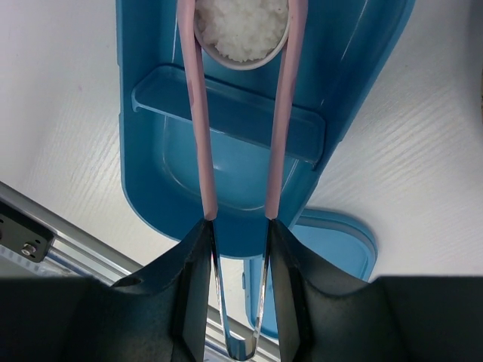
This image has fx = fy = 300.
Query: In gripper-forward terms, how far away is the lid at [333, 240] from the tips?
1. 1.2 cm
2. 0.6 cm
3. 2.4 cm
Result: 3
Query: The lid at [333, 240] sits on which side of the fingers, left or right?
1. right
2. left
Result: 1
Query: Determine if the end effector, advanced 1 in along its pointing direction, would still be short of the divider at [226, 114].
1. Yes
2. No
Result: 1
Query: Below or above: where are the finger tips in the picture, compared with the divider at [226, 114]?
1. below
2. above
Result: 1
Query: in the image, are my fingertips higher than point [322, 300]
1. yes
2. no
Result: 1
